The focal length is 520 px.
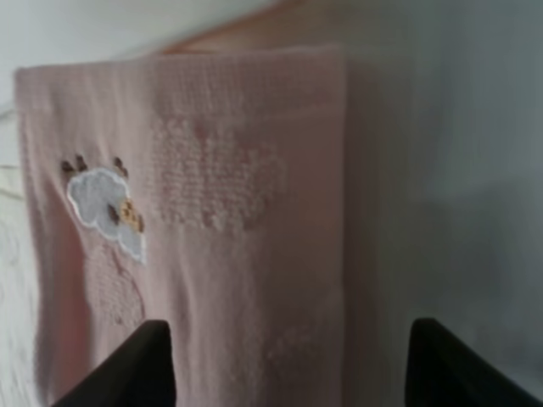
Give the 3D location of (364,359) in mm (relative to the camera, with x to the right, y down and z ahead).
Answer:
(29, 48, 164)

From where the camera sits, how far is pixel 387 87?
13.9cm

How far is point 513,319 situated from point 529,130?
0.149ft

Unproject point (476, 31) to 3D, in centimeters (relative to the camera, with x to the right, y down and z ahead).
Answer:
(4.7, -4.0, 12.2)

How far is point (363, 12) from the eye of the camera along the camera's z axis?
0.139m

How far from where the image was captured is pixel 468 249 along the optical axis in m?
0.131

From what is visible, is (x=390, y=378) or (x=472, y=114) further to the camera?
(x=390, y=378)

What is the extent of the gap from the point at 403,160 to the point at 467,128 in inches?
0.73

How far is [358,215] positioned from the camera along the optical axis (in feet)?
0.498

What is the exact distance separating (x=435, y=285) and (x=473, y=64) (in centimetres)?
5.7

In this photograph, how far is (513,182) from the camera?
0.121 m

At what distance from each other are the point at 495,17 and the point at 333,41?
0.142 feet

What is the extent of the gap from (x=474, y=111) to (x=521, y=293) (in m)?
0.045

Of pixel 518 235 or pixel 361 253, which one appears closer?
pixel 518 235

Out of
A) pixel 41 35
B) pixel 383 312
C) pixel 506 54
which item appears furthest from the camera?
pixel 41 35

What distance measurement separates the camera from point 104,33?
217 millimetres

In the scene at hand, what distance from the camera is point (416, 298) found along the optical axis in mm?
144

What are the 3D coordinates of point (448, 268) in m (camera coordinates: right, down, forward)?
(0.046, 0.016, 0.136)

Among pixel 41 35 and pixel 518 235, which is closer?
pixel 518 235

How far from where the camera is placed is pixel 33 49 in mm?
262

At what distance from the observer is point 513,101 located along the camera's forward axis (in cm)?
11.8

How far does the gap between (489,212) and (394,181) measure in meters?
0.026

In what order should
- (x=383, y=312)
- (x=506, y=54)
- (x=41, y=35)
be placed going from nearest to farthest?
1. (x=506, y=54)
2. (x=383, y=312)
3. (x=41, y=35)
